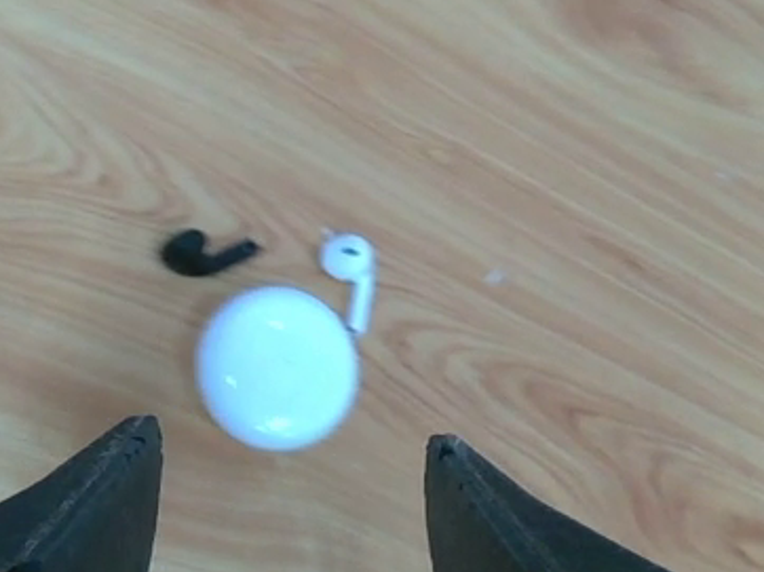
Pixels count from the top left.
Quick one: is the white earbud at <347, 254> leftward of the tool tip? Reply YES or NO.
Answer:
NO
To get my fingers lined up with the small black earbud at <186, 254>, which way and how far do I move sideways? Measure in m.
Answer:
left: 0.033
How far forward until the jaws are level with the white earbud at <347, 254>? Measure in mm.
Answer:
114
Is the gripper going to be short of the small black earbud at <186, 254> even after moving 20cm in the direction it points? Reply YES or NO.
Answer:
NO
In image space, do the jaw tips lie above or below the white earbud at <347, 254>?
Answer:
below
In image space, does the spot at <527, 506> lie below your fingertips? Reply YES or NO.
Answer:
YES
